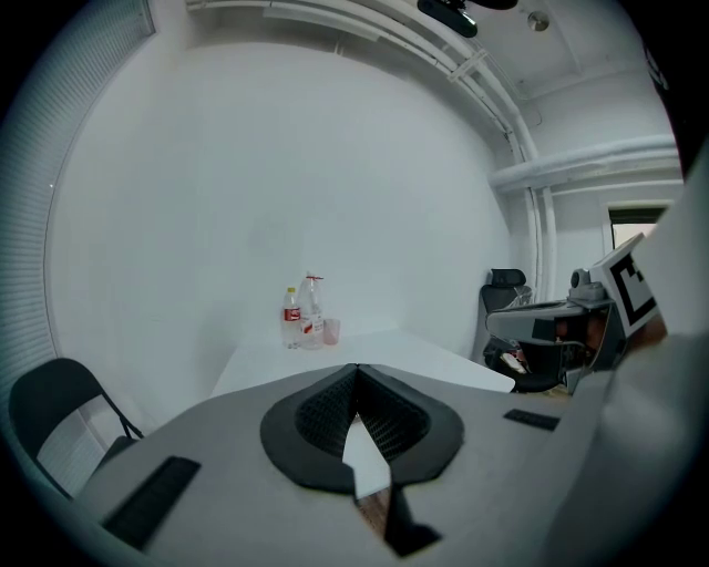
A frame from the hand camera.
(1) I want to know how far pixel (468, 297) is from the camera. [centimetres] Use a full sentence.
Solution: The estimated depth of pixel (468, 297) from the camera is 116.4 cm.
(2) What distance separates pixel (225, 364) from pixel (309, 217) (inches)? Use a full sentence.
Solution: Going straight from pixel (225, 364) to pixel (309, 217) covers 27.4 in.
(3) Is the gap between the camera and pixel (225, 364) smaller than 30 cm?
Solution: no
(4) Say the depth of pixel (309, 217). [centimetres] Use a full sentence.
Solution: The z-distance from the camera to pixel (309, 217) is 64.3 cm.
